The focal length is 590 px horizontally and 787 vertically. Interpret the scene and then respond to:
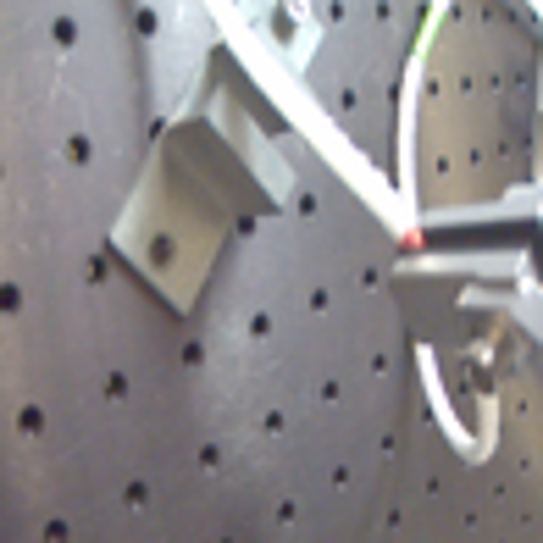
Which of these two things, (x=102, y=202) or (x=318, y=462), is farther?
(x=318, y=462)

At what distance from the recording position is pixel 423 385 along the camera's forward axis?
0.729 feet

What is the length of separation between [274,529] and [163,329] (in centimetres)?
6.5

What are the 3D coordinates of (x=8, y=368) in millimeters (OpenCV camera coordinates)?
(-67, 18, 137)

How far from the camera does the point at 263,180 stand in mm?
148

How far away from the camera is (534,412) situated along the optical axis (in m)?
0.285

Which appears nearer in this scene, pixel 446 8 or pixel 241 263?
pixel 241 263

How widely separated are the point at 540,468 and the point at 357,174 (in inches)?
8.98

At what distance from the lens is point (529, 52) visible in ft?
0.912

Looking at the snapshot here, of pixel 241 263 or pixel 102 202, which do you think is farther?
pixel 241 263

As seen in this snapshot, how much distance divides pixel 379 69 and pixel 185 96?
83 mm

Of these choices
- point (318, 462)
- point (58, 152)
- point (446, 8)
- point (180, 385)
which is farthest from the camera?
point (446, 8)

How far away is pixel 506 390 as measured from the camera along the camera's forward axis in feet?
0.877

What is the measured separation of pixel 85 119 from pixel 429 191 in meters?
0.139

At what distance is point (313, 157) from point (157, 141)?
5.6cm

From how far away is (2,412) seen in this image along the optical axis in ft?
0.447

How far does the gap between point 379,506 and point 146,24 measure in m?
0.155

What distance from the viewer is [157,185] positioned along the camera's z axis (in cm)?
15.8

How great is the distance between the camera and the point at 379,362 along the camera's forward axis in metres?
0.218

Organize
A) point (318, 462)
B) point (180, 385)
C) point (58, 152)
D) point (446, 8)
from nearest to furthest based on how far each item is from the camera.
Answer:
point (58, 152) → point (180, 385) → point (318, 462) → point (446, 8)

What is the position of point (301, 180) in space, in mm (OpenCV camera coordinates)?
(10, -23, 191)

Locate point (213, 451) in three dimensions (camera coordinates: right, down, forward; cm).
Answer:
(-1.8, 4.2, 17.6)

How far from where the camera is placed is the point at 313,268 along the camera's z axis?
0.194 metres
